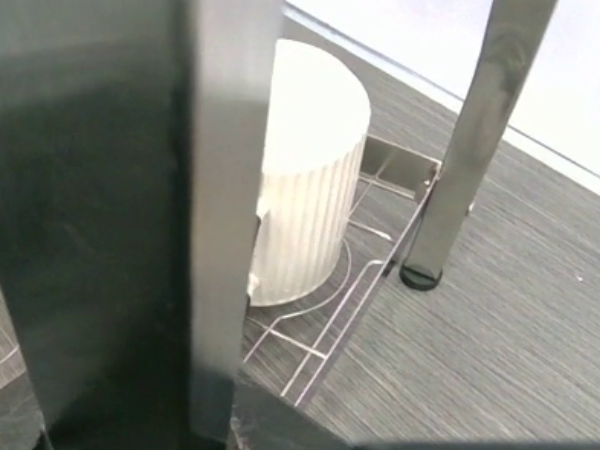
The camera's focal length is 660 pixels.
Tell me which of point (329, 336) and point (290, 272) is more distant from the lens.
Comparing point (290, 272) and point (329, 336), the more distant object is point (329, 336).
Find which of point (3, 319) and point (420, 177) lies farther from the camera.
Seen from the camera, of point (3, 319) and point (420, 177) the further one is point (420, 177).
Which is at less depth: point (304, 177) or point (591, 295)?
Checking point (304, 177) against point (591, 295), the one with less depth is point (304, 177).
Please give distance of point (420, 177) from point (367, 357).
distance from point (420, 177) to point (367, 357) is roughly 0.141 meters
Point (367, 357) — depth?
Along the camera's viewing axis, point (367, 357) is 0.369 meters out.
